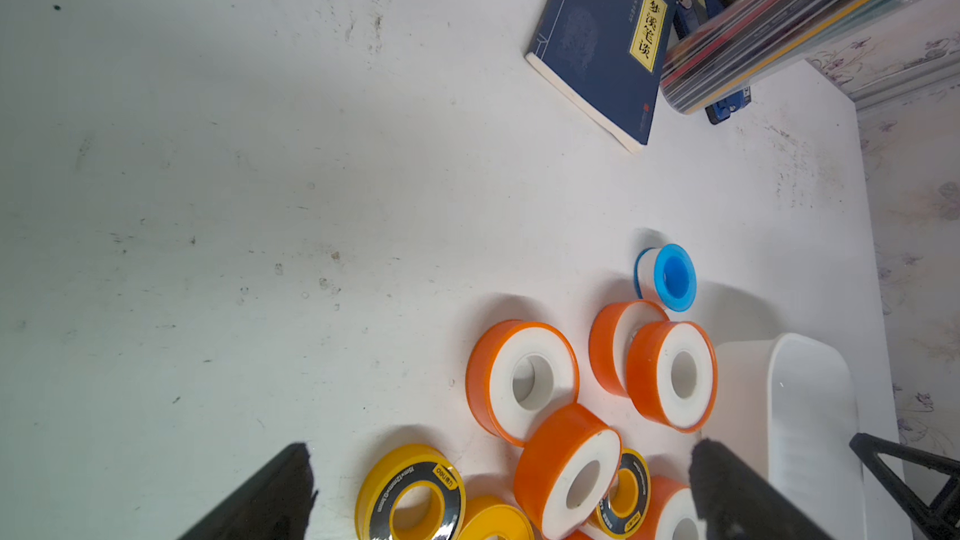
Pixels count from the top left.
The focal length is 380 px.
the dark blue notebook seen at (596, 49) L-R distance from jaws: 7.2 cm to the right
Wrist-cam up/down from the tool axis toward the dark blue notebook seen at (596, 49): up
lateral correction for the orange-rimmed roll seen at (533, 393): 1.3 cm to the right
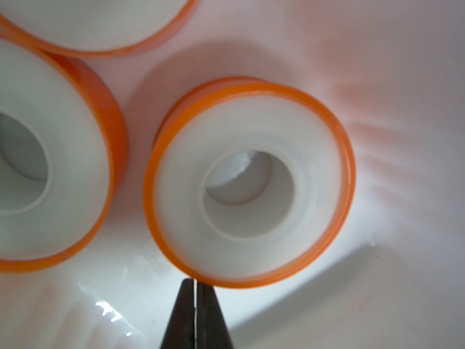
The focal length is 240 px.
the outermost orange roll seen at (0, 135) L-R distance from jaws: 7.0 cm to the left
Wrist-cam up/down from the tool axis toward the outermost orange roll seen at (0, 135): up
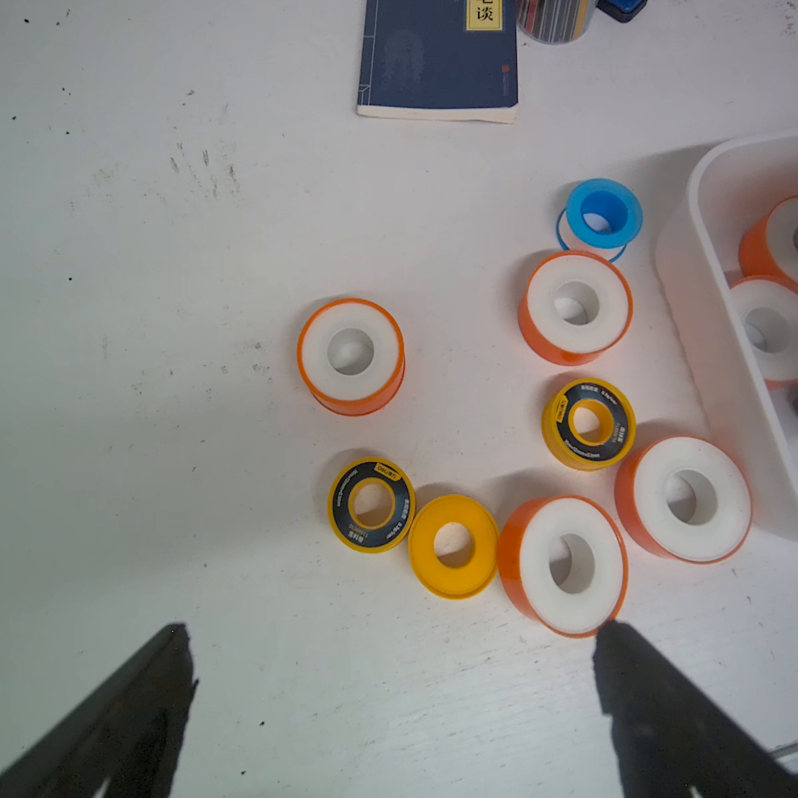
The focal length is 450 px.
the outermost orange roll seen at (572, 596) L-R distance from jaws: 9.1 cm to the right
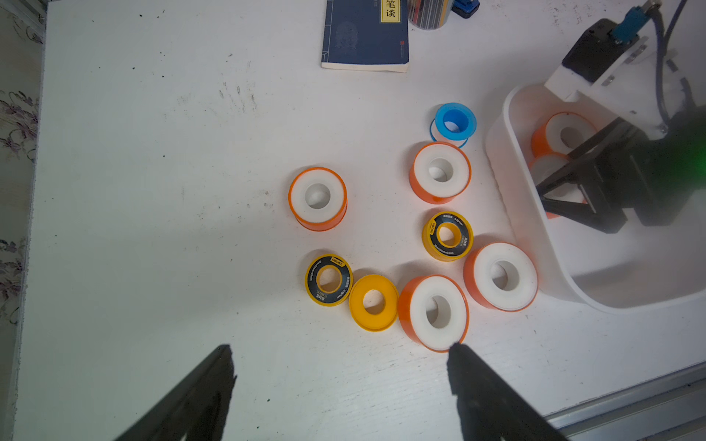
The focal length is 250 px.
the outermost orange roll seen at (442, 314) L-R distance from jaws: 10.2 cm to the right
